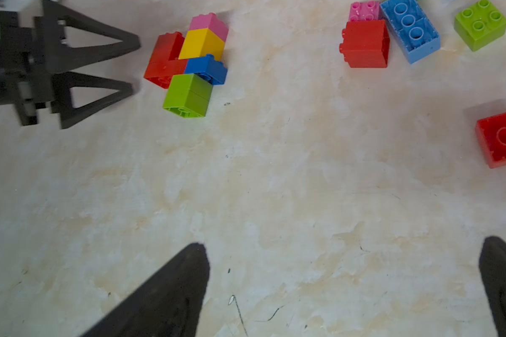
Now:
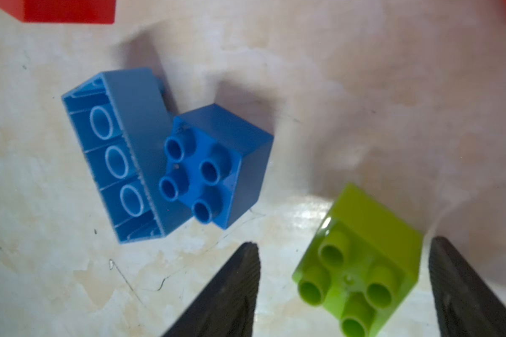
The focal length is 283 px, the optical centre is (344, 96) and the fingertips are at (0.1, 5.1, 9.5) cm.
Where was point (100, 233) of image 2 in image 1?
[233, 271]
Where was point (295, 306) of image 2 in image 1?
[380, 319]
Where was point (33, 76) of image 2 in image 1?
[232, 161]
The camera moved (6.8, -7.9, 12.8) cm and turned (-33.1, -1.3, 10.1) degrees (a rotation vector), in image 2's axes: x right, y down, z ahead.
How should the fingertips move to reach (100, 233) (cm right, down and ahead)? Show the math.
Match in image 1: (233, 271)
Lens distortion: small
With the camera's turn undone = (233, 271) rotated by (33.1, 1.3, -10.1) degrees = (271, 102)
Shift in x = 271 - 100 = 171 px
Pixels from centre = 271 - 344 = -73 px
Depth = (focal length · move right - pixels from centre · move ahead) / shift = (283 · 6.8 - (-73) · 12.8) / 171 = (1924.4 - (-934.4)) / 171 = 2858.8 / 171 = 16.7 cm
Right of the camera ≈ -14.4 cm
Down from the camera ≈ 7.6 cm
From the fingertips = (right, down, depth) - fingertips = (-14.4, 7.6, 16.7) - (0.1, 5.1, 9.5) = (-14.5, 2.5, 7.2) cm
Would closing now pinch that exact spot? no
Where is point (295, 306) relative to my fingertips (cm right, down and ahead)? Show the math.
Match in image 1: (380, 319)
Lens distortion: small
With the camera's turn undone = (380, 319) rotated by (33.1, 1.3, -10.1) degrees = (396, 115)
Shift in y = 115 - 306 = -191 px
Pixels from centre = 115 - 96 = 19 px
Depth = (focal length · move down - pixels from centre · move ahead) / shift = (283 · (-7.9) - 19 · 12.8) / (-191) = (-2235.7 - 243.2) / (-191) = -2478.9 / (-191) = 13.0 cm
Right of the camera ≈ -2.2 cm
Down from the camera ≈ 9.0 cm
From the fingertips = (right, down, depth) - fingertips = (-2.2, 9.0, 13.0) - (0.1, 5.1, 9.5) = (-2.3, 3.9, 3.5) cm
Would closing now pinch that exact spot? no
